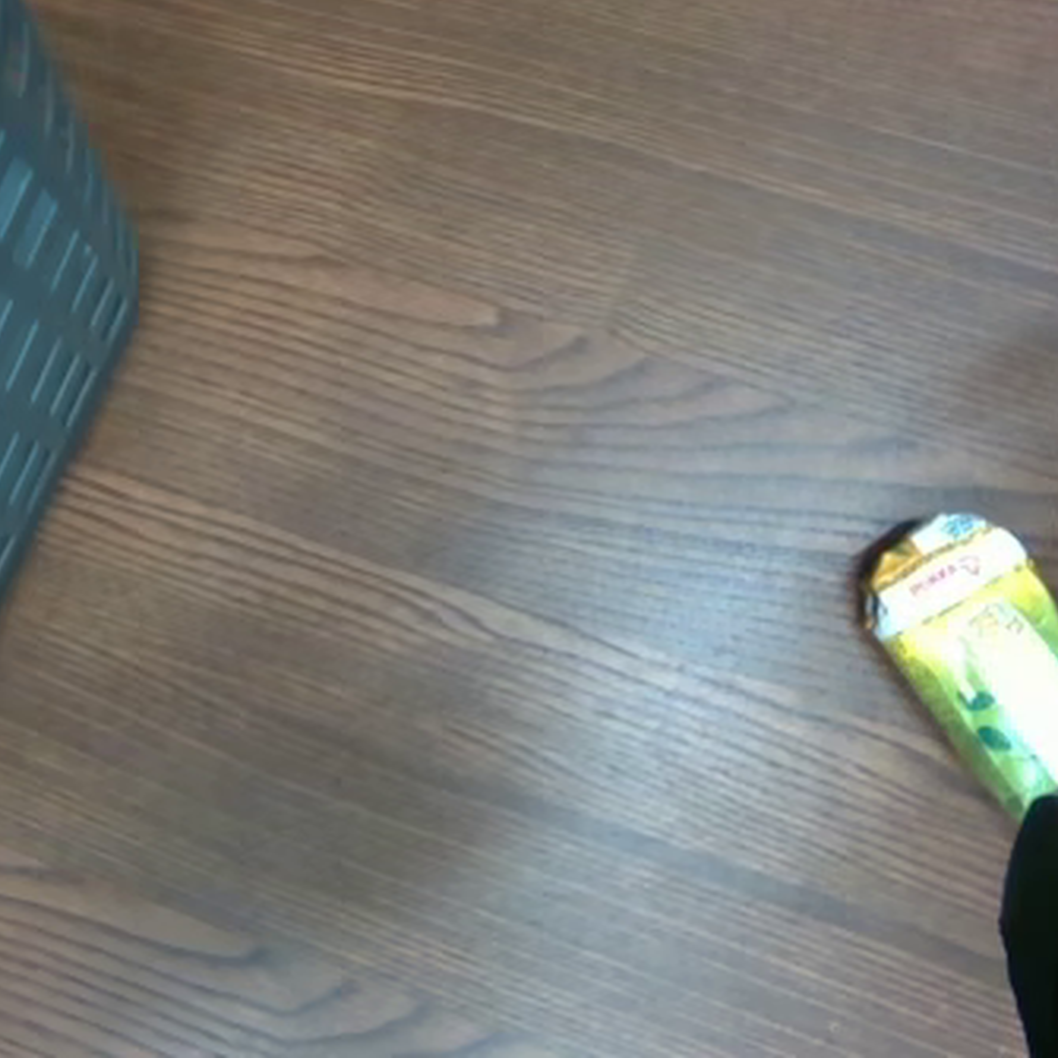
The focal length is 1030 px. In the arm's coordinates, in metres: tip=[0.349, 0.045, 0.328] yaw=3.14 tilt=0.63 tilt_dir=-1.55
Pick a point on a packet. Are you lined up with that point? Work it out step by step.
Packet: pixel (964, 620)
Going straight down, the gripper lands at: (453, 716)
Gap right in the image ≈ 0.195 m
Gap up in the image ≈ 0.038 m
Image right, in the arm's axes = (cos(yaw), sin(yaw)) = (cos(3.14), sin(3.14)) = (-1.000, 0.002)
Image up, in the arm's axes = (-sin(yaw), cos(yaw)) = (-0.002, -1.000)
Move = gap right · image right + gap up · image up = 0.195 · (-1.000, 0.002) + 0.038 · (-0.002, -1.000) = (-0.195, -0.038) m
New position = tip + move = (0.349, 0.045) + (-0.195, -0.038) = (0.154, 0.007) m
Length of the move = √((-0.195)² + (-0.038)²) = 0.199 m
Lined up (within 0.02 m)? 0.199 ≥ 0.02, so no
